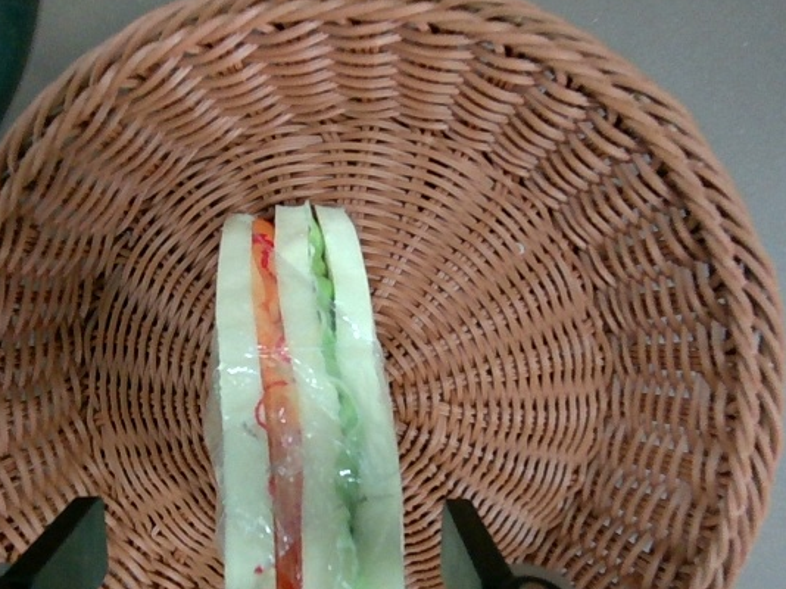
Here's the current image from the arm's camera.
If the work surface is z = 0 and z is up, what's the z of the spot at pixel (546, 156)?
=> 1.1 inches
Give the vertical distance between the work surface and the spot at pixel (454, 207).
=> 0.7 inches
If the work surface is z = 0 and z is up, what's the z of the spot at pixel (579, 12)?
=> 0.0 inches
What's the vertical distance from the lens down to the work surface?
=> 9.5 inches
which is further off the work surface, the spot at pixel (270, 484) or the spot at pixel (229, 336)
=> The spot at pixel (270, 484)
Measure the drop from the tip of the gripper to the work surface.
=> 3.6 inches
